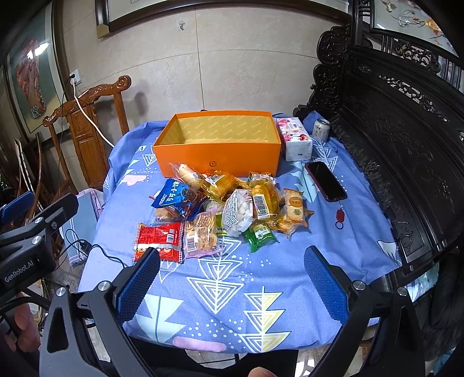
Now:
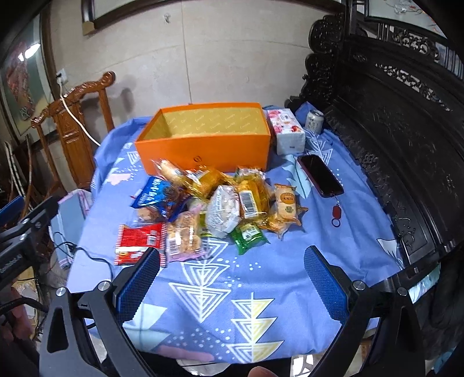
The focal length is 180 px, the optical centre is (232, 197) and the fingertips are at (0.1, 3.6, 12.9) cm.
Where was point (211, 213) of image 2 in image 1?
[227, 214]
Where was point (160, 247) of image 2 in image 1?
[178, 244]
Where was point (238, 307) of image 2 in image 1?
[249, 300]
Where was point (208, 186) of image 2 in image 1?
[223, 189]
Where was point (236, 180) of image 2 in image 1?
[249, 185]
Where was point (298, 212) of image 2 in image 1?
[305, 214]
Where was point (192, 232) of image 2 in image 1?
[209, 231]
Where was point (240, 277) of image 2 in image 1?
[252, 273]
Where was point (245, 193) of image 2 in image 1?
[258, 196]
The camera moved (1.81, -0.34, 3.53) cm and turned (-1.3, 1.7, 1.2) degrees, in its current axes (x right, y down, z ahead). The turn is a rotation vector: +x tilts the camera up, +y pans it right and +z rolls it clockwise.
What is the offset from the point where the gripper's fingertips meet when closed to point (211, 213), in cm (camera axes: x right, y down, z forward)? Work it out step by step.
Same point in image 1: (227, 214)
Lens distortion: small
Corrected for the turn = (227, 214) rotated by (1.3, -1.7, -1.2) degrees = (222, 210)
Parallax in x = 222 - 211 = 11 px
Pixels from centre = 222 - 232 = -10 px
Depth = (focal length × move right - pixels from centre × move ahead) / parallax = (180 × 1.81 - (-10) × 3.53) / 11 = (325.8 - (-35.3)) / 11 = 361.1 / 11 = 32.8 cm
Right of the camera ≈ -4.0 cm
Down from the camera ≈ 3.0 cm
Offset = (right, down, depth) - fingertips = (-4.0, 3.0, 32.8) - (0.1, 3.6, 12.9) = (-4.1, -0.6, 19.9) cm
Between the fingers? no
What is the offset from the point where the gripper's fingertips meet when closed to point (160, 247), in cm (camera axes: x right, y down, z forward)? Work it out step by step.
Same point in image 1: (178, 244)
Lens distortion: too large to triangulate
Estimated depth ≈ 32.7 cm
Right of the camera ≈ -14.4 cm
Down from the camera ≈ 10.0 cm
Offset = (right, down, depth) - fingertips = (-14.4, 10.0, 32.7) - (0.1, 3.6, 12.9) = (-14.5, 6.4, 19.8) cm
Between the fingers? no
